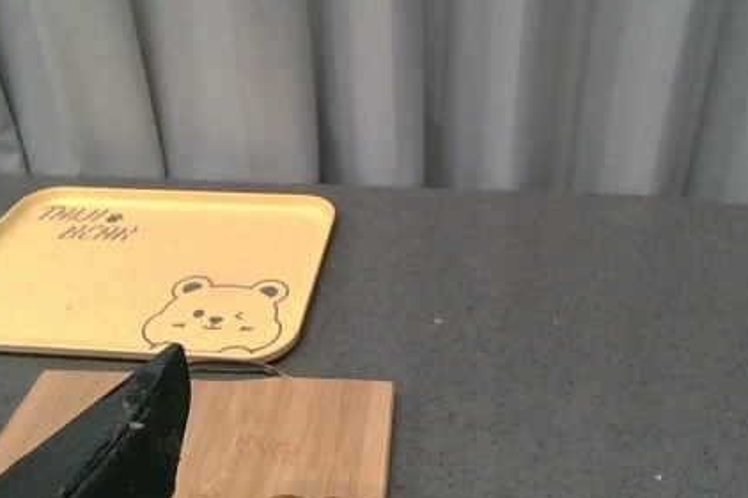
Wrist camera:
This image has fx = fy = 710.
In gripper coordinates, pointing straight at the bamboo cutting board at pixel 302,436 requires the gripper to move down.
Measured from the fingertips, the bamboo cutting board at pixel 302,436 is 0.354 metres away.
